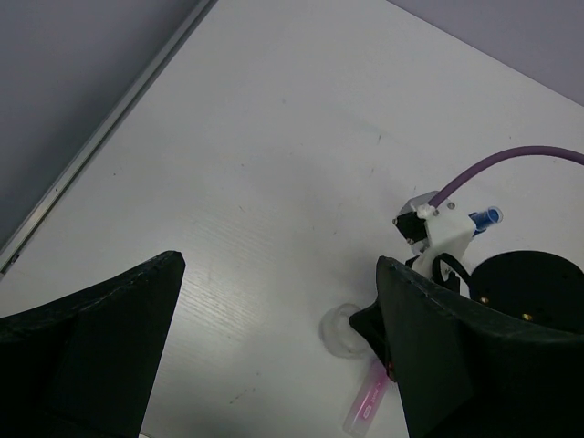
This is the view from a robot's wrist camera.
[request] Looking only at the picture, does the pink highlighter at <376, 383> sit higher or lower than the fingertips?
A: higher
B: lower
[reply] B
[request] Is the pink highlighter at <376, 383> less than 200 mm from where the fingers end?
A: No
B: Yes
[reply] A
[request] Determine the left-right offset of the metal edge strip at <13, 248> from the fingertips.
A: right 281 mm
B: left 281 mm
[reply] B
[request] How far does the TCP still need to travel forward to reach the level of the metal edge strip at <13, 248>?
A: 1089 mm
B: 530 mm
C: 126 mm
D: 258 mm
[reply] C
